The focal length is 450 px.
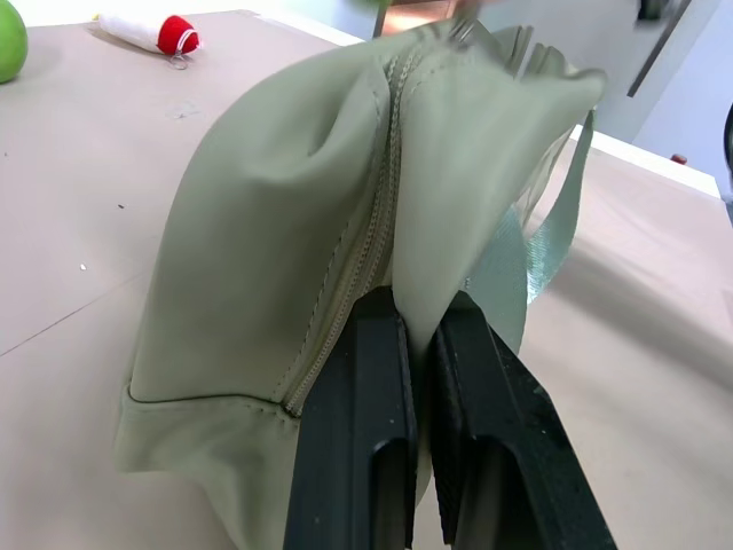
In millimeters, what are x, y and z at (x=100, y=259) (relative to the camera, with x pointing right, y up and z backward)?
(-149, 8, -247)

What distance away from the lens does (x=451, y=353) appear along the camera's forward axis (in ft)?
0.217

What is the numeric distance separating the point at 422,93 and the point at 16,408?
0.641 feet

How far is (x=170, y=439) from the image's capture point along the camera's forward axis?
4.94 inches

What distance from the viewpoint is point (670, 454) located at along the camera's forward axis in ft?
0.776

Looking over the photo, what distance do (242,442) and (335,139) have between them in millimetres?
82

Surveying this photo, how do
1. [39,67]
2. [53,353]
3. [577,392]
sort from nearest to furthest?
[53,353], [577,392], [39,67]

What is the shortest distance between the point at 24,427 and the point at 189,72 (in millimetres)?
419

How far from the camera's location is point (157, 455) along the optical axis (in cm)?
13.1

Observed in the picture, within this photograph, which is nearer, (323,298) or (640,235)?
(323,298)

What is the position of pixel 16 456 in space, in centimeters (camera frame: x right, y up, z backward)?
(-13.0, -6.7, -16.2)

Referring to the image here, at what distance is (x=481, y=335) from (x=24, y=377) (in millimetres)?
204

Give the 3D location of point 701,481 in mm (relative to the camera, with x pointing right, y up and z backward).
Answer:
(169, -107, -228)

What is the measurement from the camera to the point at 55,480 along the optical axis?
159 millimetres

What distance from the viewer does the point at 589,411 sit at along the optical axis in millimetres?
246

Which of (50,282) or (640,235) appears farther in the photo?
(640,235)

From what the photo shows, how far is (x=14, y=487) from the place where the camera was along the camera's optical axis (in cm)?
15.5

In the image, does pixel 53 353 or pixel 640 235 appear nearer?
pixel 53 353

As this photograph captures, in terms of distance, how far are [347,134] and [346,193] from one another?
12mm

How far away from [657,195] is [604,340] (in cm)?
35.1

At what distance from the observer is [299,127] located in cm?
9.6

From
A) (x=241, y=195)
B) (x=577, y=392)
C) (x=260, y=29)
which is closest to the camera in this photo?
(x=241, y=195)

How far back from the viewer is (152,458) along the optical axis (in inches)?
5.20
